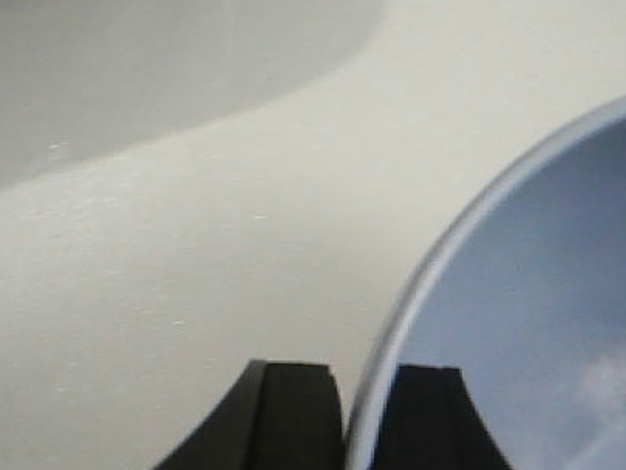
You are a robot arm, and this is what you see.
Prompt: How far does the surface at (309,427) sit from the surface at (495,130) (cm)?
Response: 23.7 centimeters.

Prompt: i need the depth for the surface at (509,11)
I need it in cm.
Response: 32.8 centimeters.

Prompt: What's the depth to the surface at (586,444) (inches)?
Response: 6.0 inches.

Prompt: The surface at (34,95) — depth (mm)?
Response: 310 millimeters.

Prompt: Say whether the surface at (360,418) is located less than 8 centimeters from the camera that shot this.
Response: No.

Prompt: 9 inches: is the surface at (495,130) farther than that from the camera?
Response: Yes.

